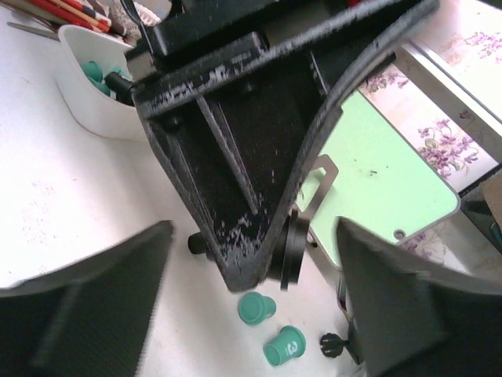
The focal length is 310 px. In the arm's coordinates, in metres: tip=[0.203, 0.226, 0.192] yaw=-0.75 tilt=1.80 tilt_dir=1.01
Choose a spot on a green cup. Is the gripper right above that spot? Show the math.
Green cup: pixel (288, 345)
Going straight down, the gripper lands at: (90, 374)
Error right in the picture ≈ 0.185 m
Error up in the picture ≈ 0.076 m
Picture right, in the arm's axes = (cos(yaw), sin(yaw)) = (cos(-0.75), sin(-0.75)) = (0.732, -0.682)
Picture up, in the arm's axes = (-sin(yaw), cos(yaw)) = (0.682, 0.732)
Move = error right × picture right + error up × picture up = 0.185 × (0.732, -0.682) + 0.076 × (0.682, 0.732) = (0.187, -0.071) m
Target = tip + move = (0.203, 0.226) + (0.187, -0.071) = (0.390, 0.155) m
Length of the move = √(0.187² + (-0.071)²) = 0.200 m
Lined up (within 0.02 m)? 0.200 ≥ 0.02, so no
